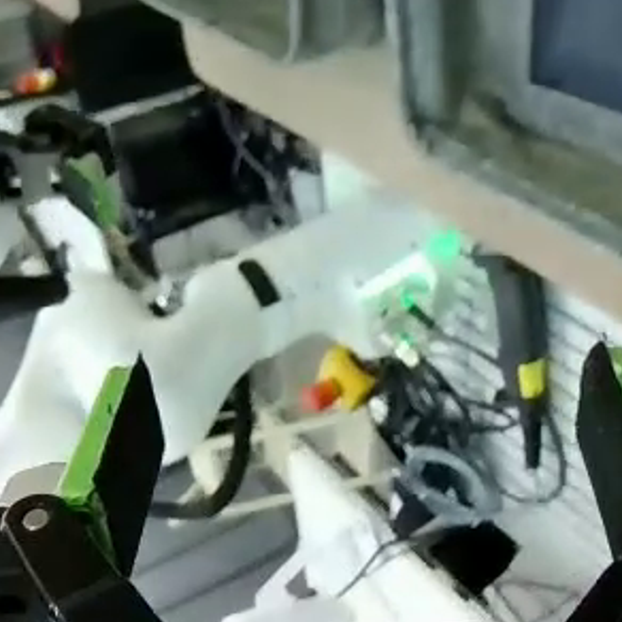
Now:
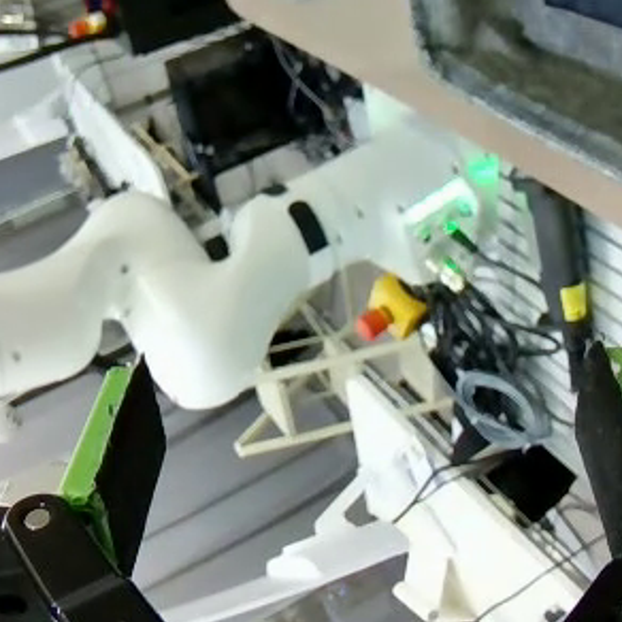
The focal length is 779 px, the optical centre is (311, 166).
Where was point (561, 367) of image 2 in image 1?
[515, 443]
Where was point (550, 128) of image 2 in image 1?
[539, 205]
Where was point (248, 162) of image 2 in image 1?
[186, 229]
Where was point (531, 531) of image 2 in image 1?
[474, 604]
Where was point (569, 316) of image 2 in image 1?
[526, 393]
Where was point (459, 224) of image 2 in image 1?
[415, 299]
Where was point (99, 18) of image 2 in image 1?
[48, 74]
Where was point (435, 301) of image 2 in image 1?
[387, 375]
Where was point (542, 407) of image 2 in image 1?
[492, 483]
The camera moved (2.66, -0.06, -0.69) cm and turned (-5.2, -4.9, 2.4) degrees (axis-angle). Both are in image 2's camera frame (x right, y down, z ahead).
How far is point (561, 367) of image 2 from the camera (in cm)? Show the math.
In image 1: (515, 443)
Lens distortion: too large to triangulate
Estimated depth ≈ 81.2 cm
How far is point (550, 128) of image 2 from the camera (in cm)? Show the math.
In image 1: (539, 205)
Lens distortion: too large to triangulate
Estimated depth ≈ 36.3 cm
